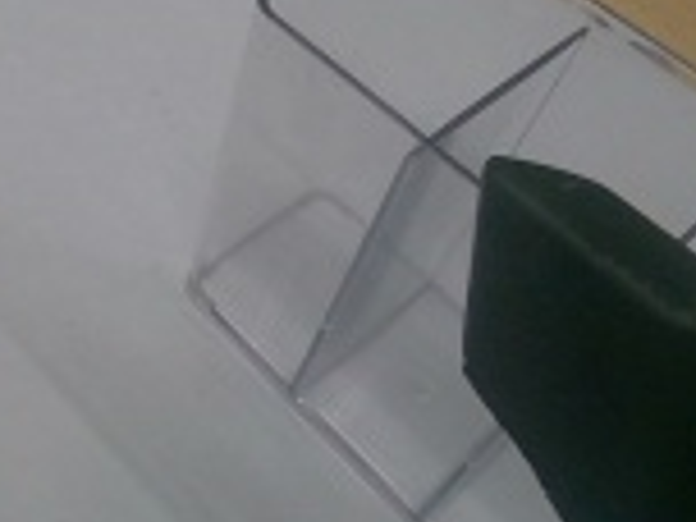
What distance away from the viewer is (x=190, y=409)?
0.813 feet

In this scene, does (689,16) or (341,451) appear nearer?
(341,451)

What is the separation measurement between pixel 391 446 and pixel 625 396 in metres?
0.18

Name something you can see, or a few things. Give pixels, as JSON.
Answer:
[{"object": "clear box", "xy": [396, 244]}]

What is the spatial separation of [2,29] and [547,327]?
255mm

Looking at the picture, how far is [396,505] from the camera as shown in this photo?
0.823 feet

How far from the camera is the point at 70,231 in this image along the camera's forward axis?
26.6 cm

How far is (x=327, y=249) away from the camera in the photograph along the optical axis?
21.8 centimetres

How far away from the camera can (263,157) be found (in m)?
0.21

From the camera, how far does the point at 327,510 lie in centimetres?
24.5

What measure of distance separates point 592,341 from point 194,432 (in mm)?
172

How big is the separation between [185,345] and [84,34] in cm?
11.6

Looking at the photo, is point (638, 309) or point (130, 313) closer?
point (638, 309)

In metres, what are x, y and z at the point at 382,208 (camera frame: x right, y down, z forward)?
(0.006, -0.010, 0.190)

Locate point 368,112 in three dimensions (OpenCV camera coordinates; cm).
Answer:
(0.3, -2.7, 18.2)

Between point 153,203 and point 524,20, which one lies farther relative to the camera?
point 153,203

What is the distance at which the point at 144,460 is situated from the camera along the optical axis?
0.24m

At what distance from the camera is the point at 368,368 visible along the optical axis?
0.26m
